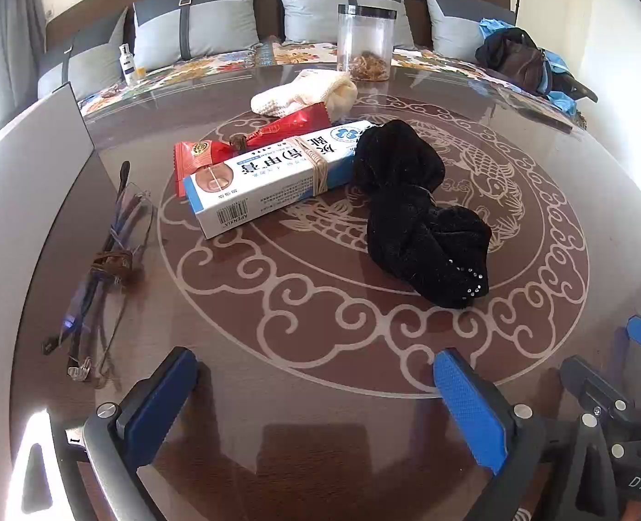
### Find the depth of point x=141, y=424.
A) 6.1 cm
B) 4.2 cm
A) 6.1 cm

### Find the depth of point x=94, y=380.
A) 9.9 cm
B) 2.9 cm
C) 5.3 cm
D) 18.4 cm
A) 9.9 cm

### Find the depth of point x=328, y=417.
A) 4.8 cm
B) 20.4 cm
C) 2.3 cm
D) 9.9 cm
D) 9.9 cm

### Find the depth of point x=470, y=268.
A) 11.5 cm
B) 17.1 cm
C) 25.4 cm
A) 11.5 cm

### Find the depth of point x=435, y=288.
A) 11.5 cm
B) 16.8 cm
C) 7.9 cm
A) 11.5 cm

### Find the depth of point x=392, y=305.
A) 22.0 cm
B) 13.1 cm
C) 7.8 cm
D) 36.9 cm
B) 13.1 cm

